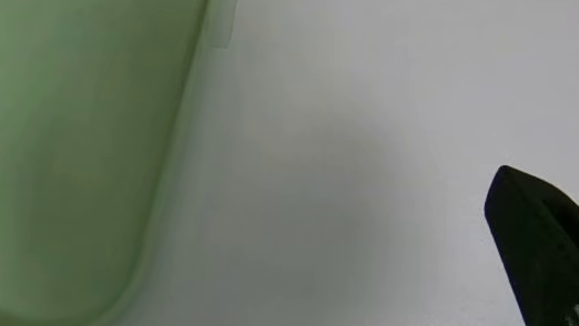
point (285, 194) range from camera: 23.1 cm
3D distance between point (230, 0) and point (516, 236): 15.4 cm
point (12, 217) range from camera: 22.7 cm
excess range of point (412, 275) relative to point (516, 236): 10.9 cm
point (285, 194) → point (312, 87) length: 3.6 cm
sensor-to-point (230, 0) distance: 24.6 cm
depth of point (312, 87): 24.0 cm
